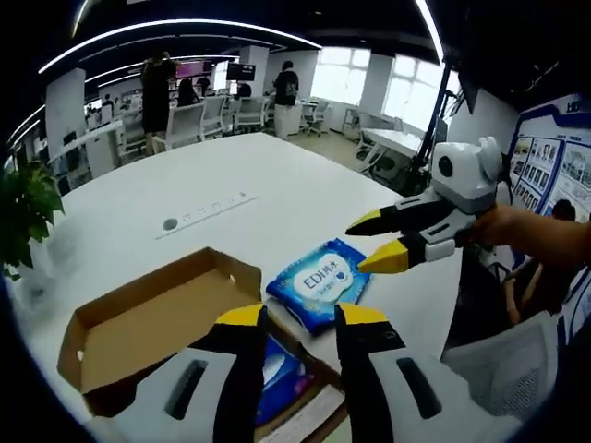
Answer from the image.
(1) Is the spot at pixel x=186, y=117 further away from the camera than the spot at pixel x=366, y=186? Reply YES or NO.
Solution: YES.
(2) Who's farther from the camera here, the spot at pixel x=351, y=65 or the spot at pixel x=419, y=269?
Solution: The spot at pixel x=351, y=65.
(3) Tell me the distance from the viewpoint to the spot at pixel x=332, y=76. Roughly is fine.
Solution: 4.37 m.
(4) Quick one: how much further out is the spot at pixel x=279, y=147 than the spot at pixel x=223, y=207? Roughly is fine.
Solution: 0.43 m.
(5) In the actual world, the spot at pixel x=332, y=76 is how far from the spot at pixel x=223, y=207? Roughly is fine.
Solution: 5.69 m.
